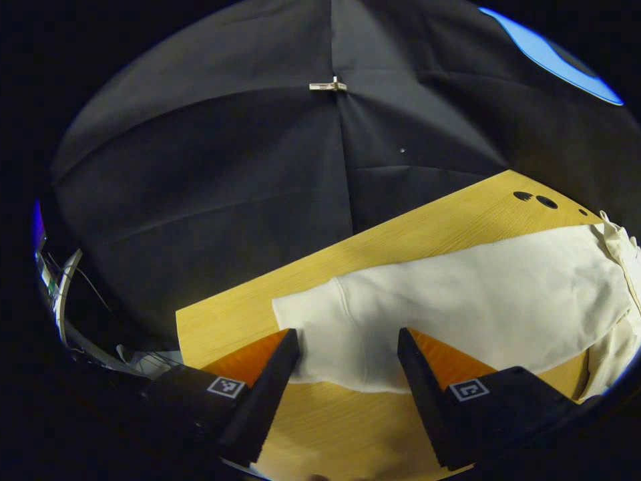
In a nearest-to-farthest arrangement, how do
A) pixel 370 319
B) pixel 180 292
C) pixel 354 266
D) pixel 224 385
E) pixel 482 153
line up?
pixel 224 385, pixel 370 319, pixel 354 266, pixel 482 153, pixel 180 292

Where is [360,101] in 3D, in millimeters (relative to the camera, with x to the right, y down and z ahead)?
(85, -403, 429)

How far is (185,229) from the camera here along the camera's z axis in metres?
0.508

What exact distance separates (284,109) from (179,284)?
648 mm

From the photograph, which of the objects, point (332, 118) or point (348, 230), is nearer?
point (332, 118)

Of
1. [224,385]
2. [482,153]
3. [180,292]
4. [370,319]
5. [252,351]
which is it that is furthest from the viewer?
[180,292]

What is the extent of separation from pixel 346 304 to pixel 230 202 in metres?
0.462

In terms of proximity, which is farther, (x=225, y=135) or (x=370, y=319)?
(x=225, y=135)

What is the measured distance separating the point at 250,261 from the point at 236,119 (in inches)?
17.27

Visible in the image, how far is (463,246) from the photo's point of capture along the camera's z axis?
0.676 ft

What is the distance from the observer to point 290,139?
46.9cm

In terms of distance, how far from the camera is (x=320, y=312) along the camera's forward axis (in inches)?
6.29

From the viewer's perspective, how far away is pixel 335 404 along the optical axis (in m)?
0.103

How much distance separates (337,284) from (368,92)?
1.743 feet

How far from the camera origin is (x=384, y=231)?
0.253 meters

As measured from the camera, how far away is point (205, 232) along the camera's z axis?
0.529m

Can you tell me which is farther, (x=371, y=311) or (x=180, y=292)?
(x=180, y=292)

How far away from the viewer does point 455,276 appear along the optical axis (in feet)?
0.539

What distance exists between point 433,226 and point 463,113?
39.4 centimetres

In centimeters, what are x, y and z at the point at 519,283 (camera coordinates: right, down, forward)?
(19.1, 4.7, 13.7)

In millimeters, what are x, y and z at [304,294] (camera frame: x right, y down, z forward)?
(-15, 52, 176)

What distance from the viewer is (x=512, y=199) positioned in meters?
0.267

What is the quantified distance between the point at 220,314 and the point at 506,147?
25.43 inches
